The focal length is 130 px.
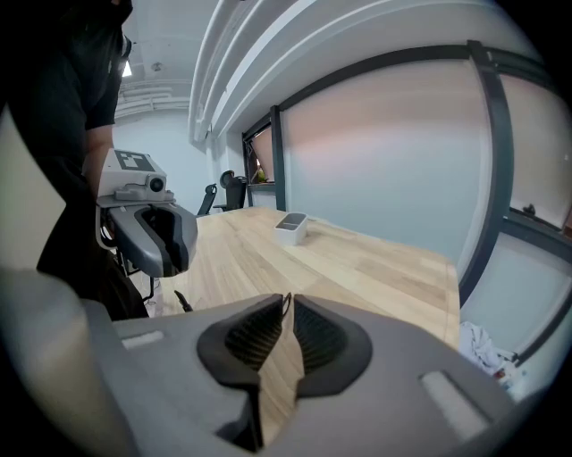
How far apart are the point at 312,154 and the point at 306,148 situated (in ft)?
0.330

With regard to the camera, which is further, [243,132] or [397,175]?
[243,132]

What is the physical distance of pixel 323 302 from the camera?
0.300 feet

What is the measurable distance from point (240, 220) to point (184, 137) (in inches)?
104.34

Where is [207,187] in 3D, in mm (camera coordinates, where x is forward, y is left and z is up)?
(1869, 1251, 604)

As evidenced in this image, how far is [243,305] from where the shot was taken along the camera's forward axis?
0.081m

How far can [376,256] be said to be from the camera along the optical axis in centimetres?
38.2

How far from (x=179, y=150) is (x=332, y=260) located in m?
3.146

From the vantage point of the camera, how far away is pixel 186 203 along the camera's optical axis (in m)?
2.256

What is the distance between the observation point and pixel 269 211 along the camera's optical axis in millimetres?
1028

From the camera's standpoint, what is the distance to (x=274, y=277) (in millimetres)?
335

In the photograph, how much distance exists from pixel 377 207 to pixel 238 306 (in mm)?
992

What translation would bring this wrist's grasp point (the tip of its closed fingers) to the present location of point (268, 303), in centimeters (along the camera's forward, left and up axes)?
(-1.8, 0.7, -0.2)

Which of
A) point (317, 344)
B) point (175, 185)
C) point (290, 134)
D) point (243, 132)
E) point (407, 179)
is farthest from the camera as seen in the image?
point (175, 185)

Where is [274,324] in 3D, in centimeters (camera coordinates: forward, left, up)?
(9.1, 1.1, -7.6)

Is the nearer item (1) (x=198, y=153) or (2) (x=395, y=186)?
(2) (x=395, y=186)

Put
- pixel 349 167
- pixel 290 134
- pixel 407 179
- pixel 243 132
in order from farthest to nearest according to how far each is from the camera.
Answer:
pixel 243 132, pixel 290 134, pixel 349 167, pixel 407 179

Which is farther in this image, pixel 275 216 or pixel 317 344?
pixel 275 216

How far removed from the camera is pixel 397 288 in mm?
250

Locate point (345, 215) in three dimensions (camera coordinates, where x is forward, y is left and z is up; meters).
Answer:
(1.025, -0.454, 0.089)

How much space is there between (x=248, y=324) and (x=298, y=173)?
1.367m

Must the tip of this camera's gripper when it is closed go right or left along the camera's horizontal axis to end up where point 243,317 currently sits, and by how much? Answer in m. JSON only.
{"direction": "left", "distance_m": 0.018}

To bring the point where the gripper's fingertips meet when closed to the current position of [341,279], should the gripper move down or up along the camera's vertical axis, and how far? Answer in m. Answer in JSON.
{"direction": "down", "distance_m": 0.079}

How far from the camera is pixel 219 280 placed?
0.320m

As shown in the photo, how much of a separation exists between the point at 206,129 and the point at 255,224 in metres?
2.222

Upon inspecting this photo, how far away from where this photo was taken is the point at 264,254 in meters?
0.440

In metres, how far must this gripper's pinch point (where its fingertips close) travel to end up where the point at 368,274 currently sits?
0.308
